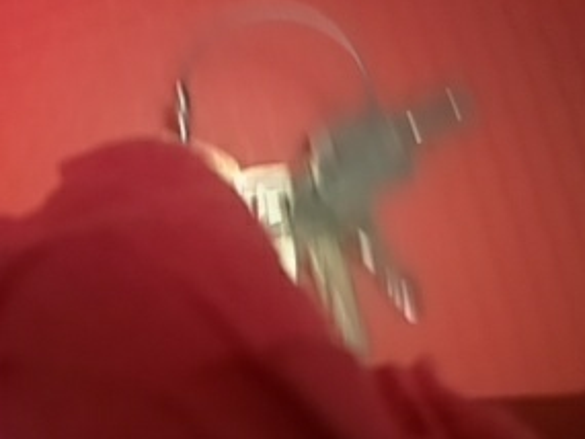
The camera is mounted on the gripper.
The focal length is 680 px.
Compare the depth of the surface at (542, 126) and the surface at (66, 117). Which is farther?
The surface at (542, 126).
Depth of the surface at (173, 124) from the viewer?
7.6 inches.
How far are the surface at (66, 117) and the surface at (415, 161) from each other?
4.0 inches.
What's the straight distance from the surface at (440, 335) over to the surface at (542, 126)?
2.7 inches.
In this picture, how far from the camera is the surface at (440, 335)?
8.2 inches.
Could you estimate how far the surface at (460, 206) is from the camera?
8.3 inches.
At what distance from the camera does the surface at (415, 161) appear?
8.2 inches.
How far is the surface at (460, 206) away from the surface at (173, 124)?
3.4 inches.
